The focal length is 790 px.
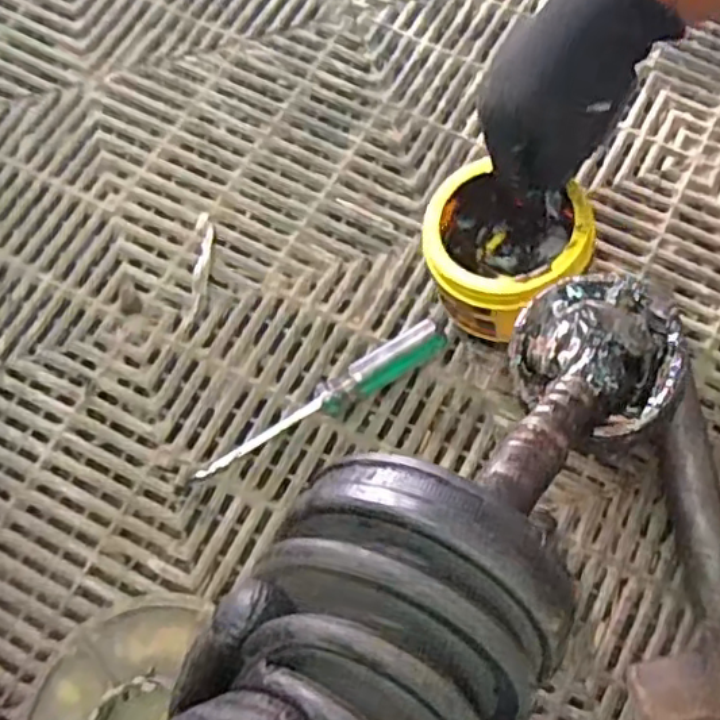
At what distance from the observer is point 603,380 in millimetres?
333

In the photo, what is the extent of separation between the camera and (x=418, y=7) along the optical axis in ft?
1.960

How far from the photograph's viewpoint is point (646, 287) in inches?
19.80

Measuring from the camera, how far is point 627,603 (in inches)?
17.78

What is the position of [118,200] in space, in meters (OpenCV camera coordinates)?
(-0.156, -0.109, 0.575)

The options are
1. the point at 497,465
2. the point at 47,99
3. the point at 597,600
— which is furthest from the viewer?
the point at 47,99

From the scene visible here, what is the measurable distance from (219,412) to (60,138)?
23.2cm

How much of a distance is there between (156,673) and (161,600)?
3.9cm

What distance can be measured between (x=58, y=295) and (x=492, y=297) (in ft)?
0.951

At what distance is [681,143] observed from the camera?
53.0 cm

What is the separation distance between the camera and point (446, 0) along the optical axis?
0.596 meters

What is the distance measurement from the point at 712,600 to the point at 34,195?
0.508m

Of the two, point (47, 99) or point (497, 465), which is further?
point (47, 99)

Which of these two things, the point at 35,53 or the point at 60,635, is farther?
the point at 35,53

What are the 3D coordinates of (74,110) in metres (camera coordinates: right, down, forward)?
(-0.192, -0.178, 0.604)

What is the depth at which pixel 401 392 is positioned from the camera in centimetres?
51.5

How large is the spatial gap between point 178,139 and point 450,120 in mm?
191

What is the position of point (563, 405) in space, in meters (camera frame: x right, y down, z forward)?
(0.086, 0.019, 0.317)

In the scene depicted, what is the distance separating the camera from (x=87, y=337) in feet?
1.809

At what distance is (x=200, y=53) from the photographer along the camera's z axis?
0.606m

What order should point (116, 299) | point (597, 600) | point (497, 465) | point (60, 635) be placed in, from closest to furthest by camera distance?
point (497, 465) → point (597, 600) → point (60, 635) → point (116, 299)

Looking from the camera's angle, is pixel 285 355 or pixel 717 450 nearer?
pixel 717 450

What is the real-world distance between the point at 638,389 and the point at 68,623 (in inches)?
14.14
